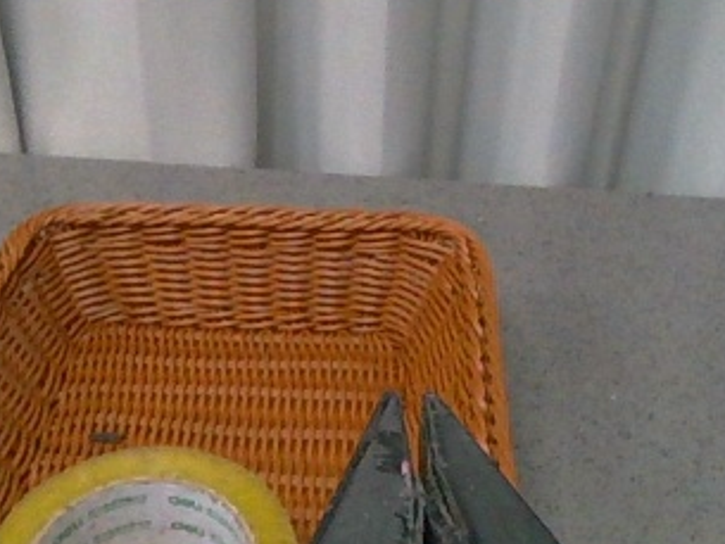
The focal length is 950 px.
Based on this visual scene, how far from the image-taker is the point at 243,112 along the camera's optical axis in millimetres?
654

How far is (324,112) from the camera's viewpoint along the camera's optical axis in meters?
0.655

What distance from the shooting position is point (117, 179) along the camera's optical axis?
0.649 m

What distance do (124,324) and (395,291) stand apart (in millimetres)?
145

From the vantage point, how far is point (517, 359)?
0.510 m

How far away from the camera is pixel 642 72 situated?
0.655 metres

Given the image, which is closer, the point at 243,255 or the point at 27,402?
the point at 27,402

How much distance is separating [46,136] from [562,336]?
390 millimetres

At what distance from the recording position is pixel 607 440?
466mm

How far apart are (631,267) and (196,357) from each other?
0.272 metres

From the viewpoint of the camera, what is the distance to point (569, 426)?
0.472m

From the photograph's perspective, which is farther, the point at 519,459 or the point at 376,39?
the point at 376,39

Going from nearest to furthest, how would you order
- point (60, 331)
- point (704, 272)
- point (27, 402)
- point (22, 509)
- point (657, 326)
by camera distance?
point (22, 509), point (27, 402), point (60, 331), point (657, 326), point (704, 272)

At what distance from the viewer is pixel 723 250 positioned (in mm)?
605

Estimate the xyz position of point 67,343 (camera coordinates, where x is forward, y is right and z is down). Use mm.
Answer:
(482, -152, 36)

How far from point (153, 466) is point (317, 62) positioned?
1.155ft

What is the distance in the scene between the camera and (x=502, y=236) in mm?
612

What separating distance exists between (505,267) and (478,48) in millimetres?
165

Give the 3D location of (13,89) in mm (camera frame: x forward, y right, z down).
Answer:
(654, -249, -131)

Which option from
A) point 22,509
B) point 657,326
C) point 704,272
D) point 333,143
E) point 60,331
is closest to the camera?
point 22,509

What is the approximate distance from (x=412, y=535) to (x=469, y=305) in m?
0.360

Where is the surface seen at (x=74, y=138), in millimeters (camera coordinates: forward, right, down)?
(667, -207, -96)

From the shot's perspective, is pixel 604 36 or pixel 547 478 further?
pixel 604 36
